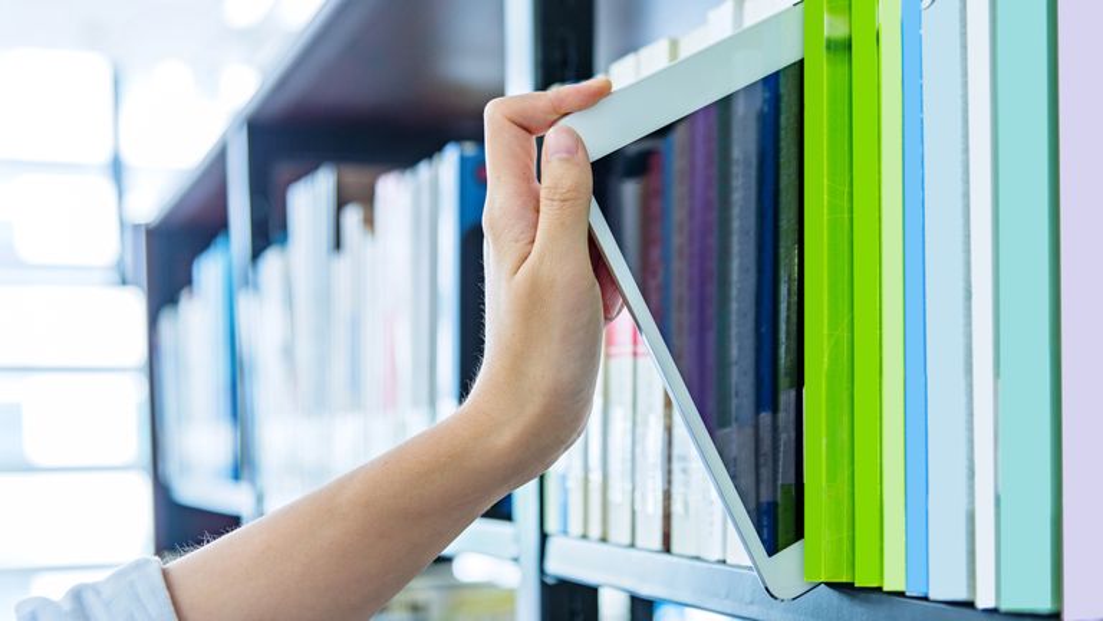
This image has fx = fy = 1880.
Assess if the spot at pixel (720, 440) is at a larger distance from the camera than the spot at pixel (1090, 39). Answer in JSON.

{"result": true}

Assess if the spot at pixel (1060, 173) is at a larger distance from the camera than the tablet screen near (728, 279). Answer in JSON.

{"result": false}

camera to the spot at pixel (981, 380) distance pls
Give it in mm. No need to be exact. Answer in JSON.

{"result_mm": 599}

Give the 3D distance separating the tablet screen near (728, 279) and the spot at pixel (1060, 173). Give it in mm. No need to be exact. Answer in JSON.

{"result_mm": 158}

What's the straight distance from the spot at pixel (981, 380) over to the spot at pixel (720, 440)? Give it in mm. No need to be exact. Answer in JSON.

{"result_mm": 115}

